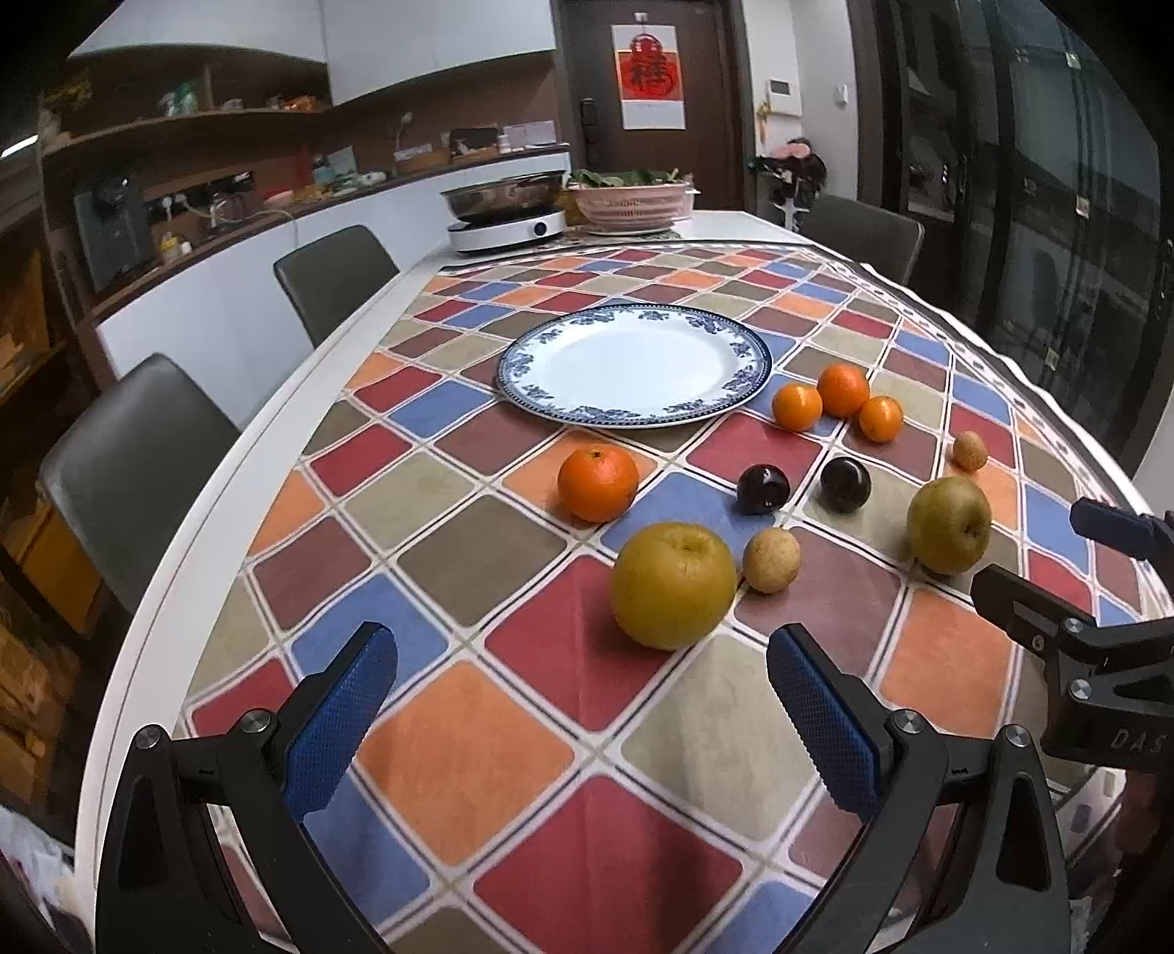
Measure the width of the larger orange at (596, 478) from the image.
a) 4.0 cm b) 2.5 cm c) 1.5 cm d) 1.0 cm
a

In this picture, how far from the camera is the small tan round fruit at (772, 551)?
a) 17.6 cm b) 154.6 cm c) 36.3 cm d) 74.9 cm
a

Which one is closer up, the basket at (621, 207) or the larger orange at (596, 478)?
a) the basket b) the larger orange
b

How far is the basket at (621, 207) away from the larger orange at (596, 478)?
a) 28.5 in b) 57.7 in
a

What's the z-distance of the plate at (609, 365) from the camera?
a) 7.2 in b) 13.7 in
b

